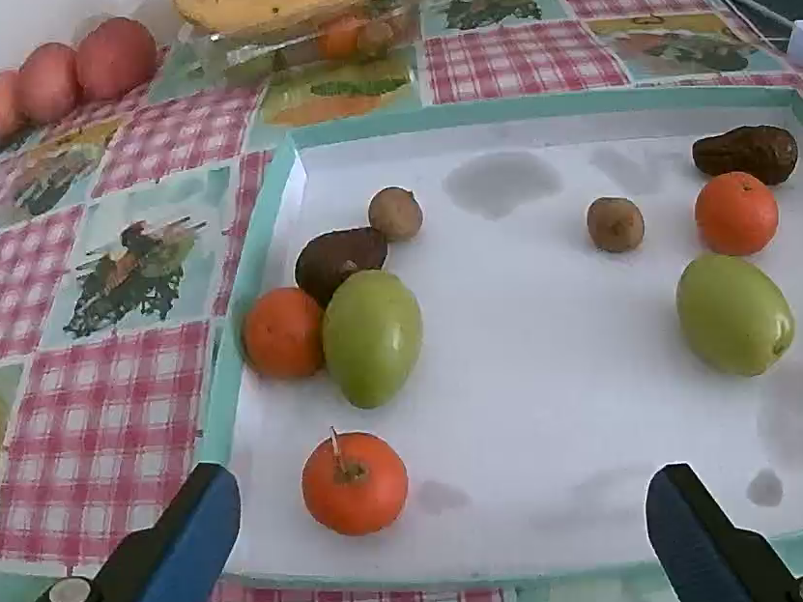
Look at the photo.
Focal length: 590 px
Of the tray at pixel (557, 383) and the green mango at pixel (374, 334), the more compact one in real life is the green mango.
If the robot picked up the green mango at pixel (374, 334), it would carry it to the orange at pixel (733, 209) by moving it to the right in the frame.
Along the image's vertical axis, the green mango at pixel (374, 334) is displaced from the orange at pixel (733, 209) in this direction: down.
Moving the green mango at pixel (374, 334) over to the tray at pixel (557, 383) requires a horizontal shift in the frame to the right.
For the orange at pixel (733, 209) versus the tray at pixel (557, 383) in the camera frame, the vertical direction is up.
